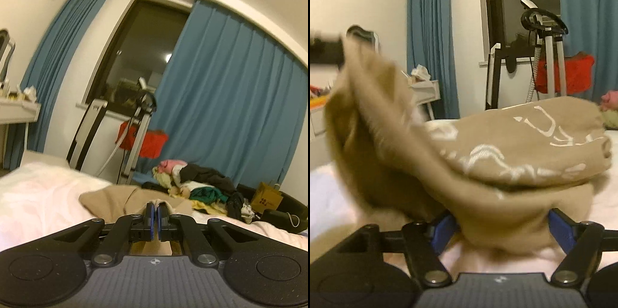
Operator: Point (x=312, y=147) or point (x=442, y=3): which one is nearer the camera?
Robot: point (x=312, y=147)
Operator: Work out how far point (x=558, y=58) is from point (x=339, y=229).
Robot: 113.3 centimetres
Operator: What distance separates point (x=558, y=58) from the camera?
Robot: 98.1 centimetres
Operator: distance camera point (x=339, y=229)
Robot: 22.8 centimetres
